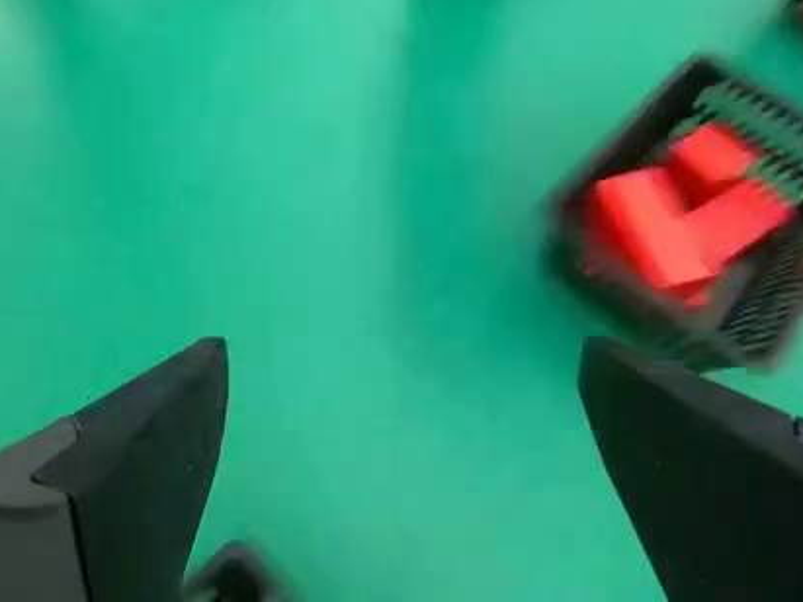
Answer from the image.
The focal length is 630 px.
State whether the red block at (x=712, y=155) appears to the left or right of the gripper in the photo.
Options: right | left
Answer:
right
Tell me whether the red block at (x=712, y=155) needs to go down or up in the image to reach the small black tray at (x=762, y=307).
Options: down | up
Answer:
down
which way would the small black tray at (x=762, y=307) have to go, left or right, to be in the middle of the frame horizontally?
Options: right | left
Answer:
left
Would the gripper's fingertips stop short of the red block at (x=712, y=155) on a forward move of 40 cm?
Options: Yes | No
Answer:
No
